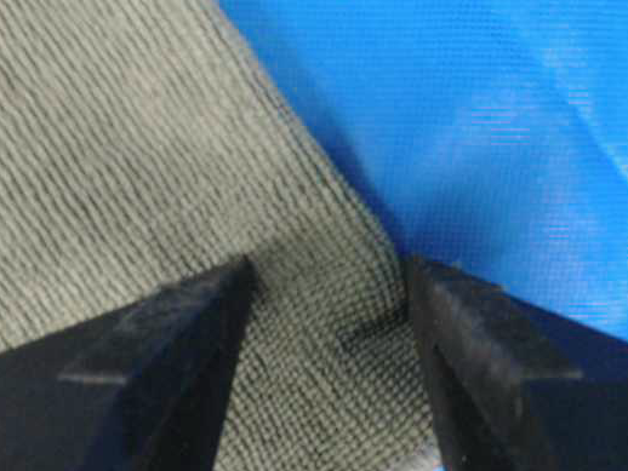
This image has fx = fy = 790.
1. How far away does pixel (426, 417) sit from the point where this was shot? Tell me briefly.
6.5 inches or so.
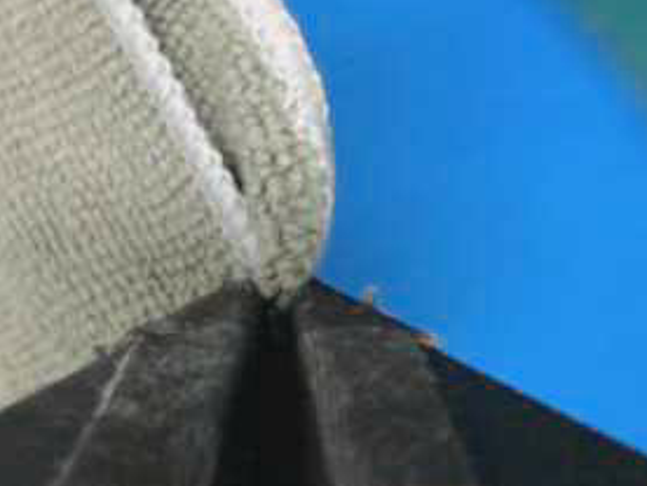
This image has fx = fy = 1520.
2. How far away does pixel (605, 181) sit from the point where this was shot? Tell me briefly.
10.6 inches or so.
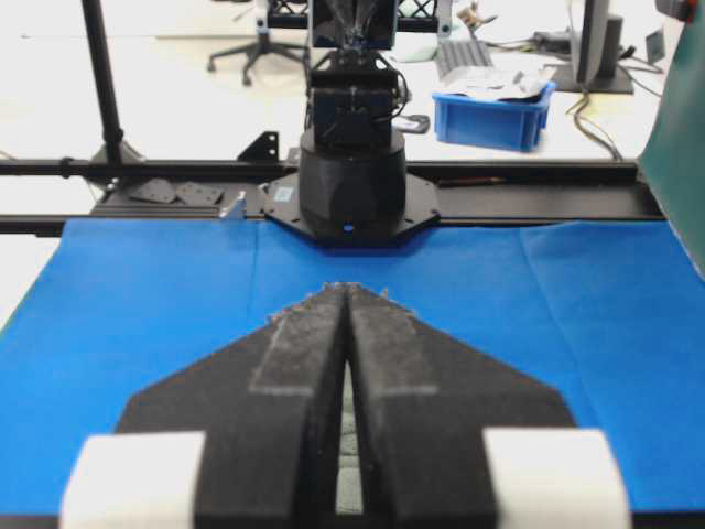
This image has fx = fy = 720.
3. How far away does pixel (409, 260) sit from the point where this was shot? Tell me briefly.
28.8 inches or so.
